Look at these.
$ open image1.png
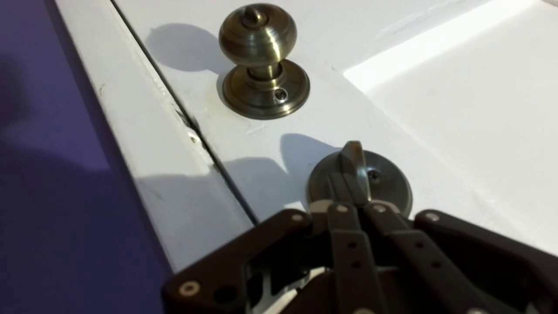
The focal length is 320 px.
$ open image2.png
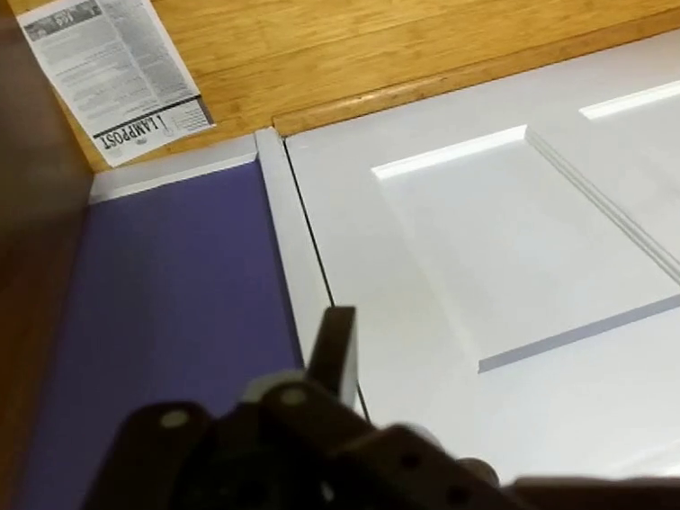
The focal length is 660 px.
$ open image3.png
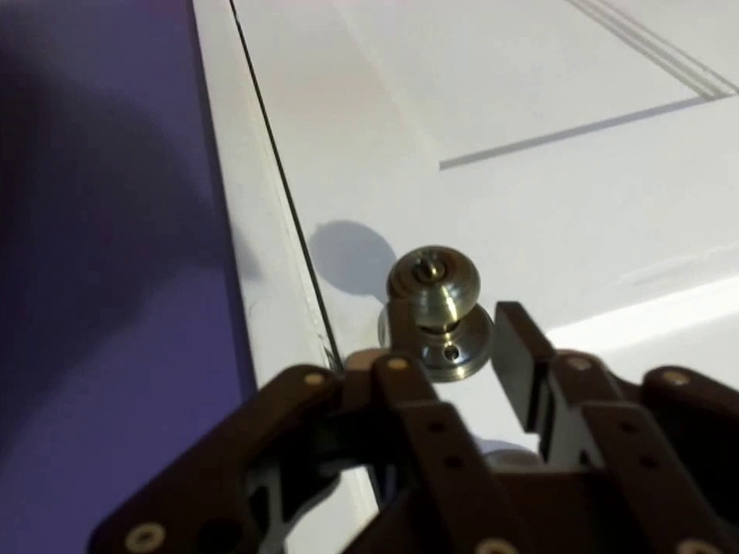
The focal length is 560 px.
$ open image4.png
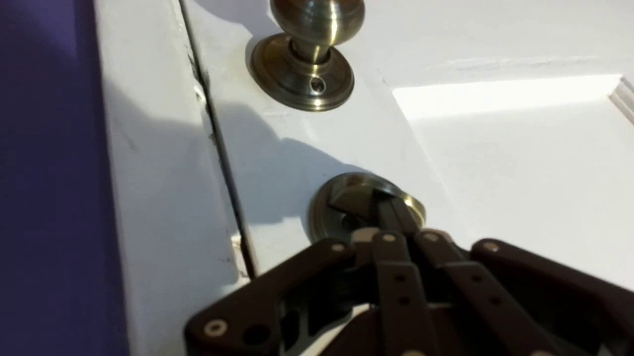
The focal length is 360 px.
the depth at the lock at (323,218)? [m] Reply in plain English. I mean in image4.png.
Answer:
From where the picture was taken, the lock at (323,218) is about 0.181 metres away.
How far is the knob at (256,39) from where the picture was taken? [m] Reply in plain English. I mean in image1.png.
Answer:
The distance between the lens and the knob at (256,39) is 0.200 metres.
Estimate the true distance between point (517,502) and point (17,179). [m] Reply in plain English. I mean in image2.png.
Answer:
From point (517,502) to point (17,179) it is 0.962 metres.
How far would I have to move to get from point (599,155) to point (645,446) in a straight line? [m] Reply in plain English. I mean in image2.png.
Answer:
Between point (599,155) and point (645,446), the distance is 0.550 metres.
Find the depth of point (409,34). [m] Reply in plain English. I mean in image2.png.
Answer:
Point (409,34) is at a depth of 1.226 metres.
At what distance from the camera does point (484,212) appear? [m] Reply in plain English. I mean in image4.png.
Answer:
In camera coordinates, point (484,212) has a depth of 0.265 metres.
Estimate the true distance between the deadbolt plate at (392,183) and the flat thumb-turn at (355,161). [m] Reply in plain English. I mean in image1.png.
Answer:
From the deadbolt plate at (392,183) to the flat thumb-turn at (355,161) it is 0.033 metres.
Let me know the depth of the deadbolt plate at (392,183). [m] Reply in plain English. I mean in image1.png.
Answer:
From the look of it, the deadbolt plate at (392,183) is 0.193 metres from the camera.
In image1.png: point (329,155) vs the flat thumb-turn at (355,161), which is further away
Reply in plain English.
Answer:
Between point (329,155) and the flat thumb-turn at (355,161), the object deeper in the scene is point (329,155).
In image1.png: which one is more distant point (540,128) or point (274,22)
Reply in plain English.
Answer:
Between point (540,128) and point (274,22), the object deeper in the scene is point (540,128).
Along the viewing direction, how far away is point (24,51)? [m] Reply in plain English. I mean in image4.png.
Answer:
The distance between the lens and point (24,51) is 0.198 metres.
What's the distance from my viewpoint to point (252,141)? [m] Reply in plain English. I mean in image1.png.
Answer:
Point (252,141) appears at a camera distance of 0.225 metres.
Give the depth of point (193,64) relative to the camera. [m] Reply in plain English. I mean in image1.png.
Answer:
Seen from the camera, point (193,64) lies at a depth of 0.273 metres.
